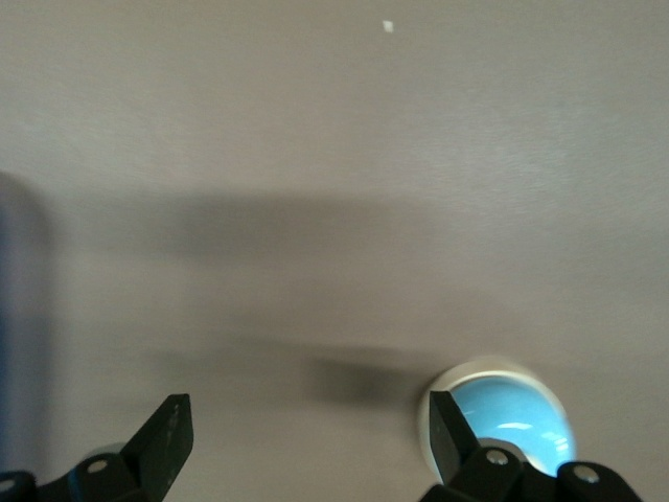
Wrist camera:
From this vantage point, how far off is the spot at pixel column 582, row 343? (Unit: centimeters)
approx. 18.8 centimeters
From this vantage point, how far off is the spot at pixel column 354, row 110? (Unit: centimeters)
approx. 18.3 centimeters
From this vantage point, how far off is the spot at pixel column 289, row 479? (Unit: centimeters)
approx. 21.3 centimeters
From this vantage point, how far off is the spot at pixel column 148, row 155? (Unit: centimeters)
approx. 19.6 centimeters
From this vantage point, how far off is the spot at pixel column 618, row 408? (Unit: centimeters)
approx. 19.1 centimeters
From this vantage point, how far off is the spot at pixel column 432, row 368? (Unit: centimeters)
approx. 19.7 centimeters
